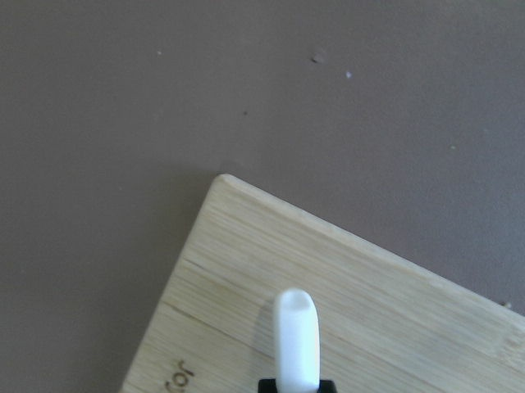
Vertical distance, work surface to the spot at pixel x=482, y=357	1.7 centimetres.
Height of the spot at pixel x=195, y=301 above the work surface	1.8 centimetres.
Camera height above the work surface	17.7 centimetres.
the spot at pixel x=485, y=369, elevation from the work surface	1.7 centimetres.
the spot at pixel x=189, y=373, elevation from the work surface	1.7 centimetres.
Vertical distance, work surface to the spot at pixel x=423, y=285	1.7 centimetres.
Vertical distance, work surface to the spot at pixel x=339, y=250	1.7 centimetres.
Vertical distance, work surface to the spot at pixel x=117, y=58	0.0 centimetres.
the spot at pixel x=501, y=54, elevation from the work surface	0.0 centimetres.
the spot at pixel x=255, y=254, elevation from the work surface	1.7 centimetres.
